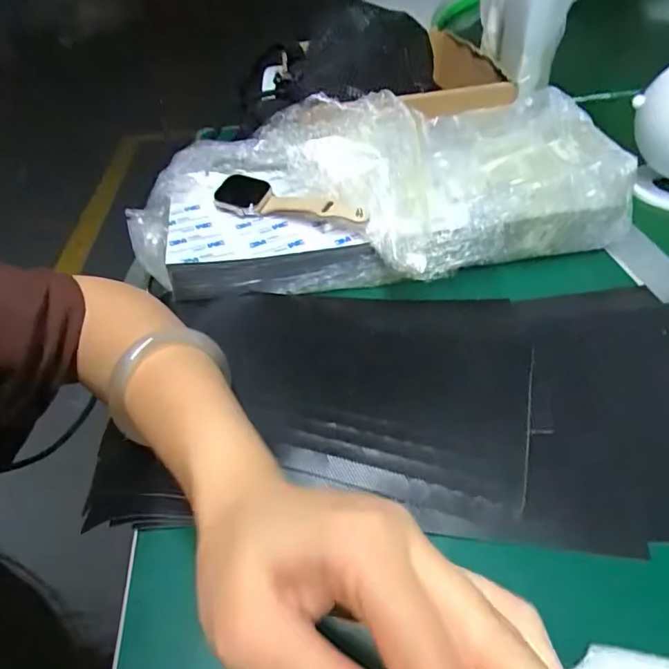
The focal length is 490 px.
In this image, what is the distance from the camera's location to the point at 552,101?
41.6cm

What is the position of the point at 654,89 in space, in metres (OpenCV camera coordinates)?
(0.273, -0.209, 0.420)

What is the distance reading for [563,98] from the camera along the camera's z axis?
41.2 centimetres

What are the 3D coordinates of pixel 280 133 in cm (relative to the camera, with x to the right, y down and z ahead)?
(-4.4, -16.3, 40.0)

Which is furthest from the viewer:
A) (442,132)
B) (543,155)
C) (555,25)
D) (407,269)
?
(555,25)

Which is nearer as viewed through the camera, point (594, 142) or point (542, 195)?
point (542, 195)

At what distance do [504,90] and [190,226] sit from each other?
0.30 metres

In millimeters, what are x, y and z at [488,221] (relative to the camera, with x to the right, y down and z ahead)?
(109, -80, 348)

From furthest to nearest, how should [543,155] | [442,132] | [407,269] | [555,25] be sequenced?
1. [555,25]
2. [442,132]
3. [543,155]
4. [407,269]

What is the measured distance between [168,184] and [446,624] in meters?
0.38

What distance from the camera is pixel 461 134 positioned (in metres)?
0.42

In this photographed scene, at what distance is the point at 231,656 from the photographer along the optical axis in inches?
4.84

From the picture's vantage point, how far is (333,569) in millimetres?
124

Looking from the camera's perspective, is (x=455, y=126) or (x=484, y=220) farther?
(x=455, y=126)

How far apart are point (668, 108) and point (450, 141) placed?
0.621 feet

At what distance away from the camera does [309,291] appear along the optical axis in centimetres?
37.4

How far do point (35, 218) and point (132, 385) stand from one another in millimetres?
393

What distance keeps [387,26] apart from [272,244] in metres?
0.25

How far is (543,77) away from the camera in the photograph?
515mm

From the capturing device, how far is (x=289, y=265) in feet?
1.17

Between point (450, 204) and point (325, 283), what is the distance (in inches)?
4.43

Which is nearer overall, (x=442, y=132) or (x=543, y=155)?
(x=543, y=155)

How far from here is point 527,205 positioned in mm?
352
